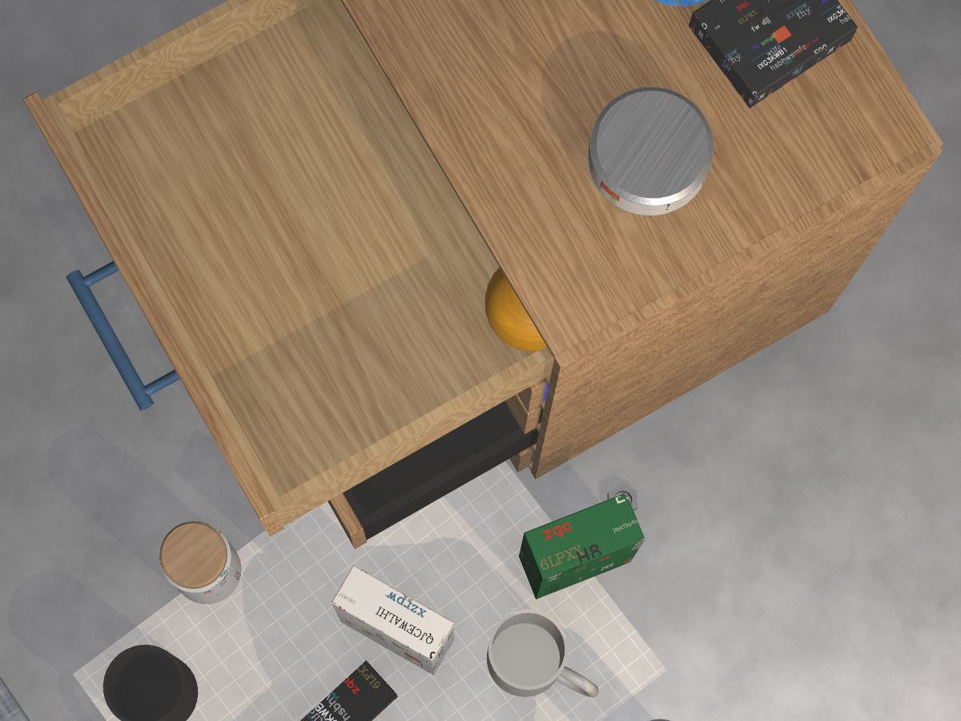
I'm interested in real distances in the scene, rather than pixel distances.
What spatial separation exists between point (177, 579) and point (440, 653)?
229 mm

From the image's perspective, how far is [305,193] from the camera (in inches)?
68.06

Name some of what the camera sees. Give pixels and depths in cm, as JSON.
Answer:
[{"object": "can", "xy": [650, 151], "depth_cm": 160.1}, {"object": "mug", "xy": [532, 655], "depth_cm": 206.7}]

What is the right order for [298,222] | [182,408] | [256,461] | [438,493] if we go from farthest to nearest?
[182,408], [438,493], [298,222], [256,461]

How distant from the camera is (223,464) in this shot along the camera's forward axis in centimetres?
210.3

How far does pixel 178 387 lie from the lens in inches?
83.34

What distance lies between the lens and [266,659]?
206.7 cm

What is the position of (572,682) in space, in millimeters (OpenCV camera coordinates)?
(78, 273, 1982)

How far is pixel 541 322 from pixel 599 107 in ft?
0.526

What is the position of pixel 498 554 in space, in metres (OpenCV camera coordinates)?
(0.016, 0.174, 2.088)

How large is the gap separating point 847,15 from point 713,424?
57.3 centimetres

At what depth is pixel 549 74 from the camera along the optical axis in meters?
1.648

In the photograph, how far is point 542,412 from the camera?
1858 mm

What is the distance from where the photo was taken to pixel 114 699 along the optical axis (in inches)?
78.66

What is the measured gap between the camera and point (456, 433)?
78.67 inches

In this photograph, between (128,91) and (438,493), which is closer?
(128,91)

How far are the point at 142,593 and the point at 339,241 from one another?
19.82 inches

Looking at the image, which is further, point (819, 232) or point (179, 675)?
point (179, 675)
